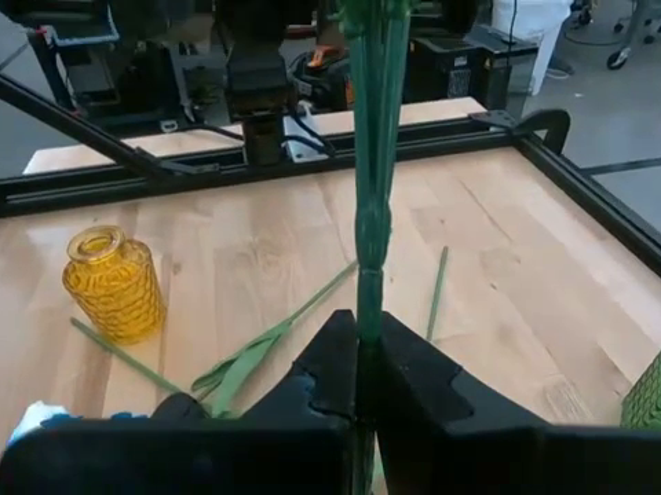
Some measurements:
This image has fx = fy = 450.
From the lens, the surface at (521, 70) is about 2219 millimetres away.
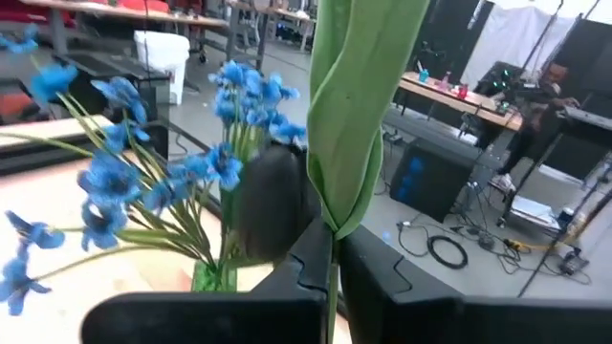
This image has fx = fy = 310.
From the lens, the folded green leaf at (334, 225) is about 93 millimetres away.
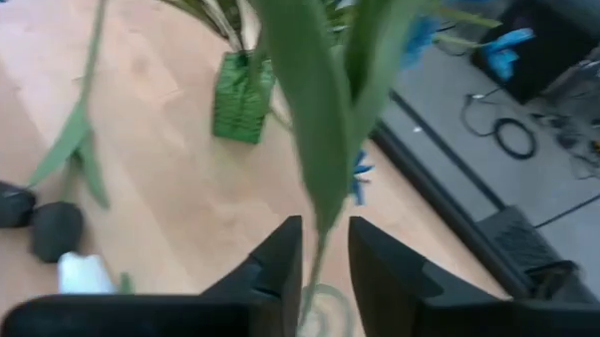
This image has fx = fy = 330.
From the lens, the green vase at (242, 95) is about 292 millimetres away.
